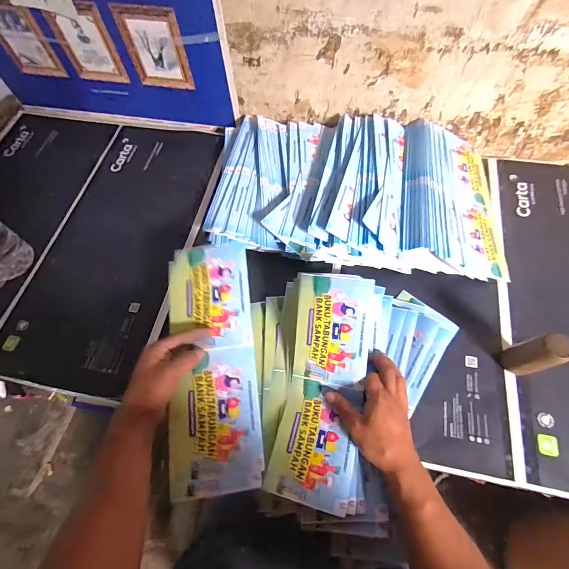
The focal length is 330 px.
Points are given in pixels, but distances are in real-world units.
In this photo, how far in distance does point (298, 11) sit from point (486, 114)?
1.306 feet

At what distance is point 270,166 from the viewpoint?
653mm

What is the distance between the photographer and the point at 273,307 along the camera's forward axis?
0.555m

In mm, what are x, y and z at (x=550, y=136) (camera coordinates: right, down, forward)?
(526, -293, 646)

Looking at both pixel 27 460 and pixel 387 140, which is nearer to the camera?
pixel 387 140

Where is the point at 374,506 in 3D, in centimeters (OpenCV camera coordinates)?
(11.2, 27.5, 40.4)

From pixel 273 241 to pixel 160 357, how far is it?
281 millimetres

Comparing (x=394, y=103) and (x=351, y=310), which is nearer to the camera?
(x=351, y=310)

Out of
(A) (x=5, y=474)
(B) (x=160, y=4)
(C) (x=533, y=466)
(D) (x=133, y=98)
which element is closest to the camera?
(C) (x=533, y=466)

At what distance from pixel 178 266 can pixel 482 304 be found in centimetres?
50.2

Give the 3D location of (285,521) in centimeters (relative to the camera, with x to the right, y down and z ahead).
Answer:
(0.1, 29.8, 41.0)

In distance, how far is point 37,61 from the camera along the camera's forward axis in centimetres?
70.8

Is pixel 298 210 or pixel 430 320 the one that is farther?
pixel 298 210

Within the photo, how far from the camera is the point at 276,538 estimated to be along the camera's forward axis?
1.310ft

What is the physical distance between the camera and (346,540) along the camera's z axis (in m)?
0.398

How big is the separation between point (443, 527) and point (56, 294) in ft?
2.257

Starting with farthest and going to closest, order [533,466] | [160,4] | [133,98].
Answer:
[133,98], [160,4], [533,466]

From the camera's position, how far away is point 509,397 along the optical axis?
48.4 centimetres

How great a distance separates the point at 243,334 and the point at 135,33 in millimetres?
614

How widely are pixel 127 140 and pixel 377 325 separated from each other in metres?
0.690

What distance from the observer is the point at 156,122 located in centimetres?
77.6

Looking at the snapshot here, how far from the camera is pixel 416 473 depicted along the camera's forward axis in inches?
15.09

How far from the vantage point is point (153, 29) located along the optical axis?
0.610 meters
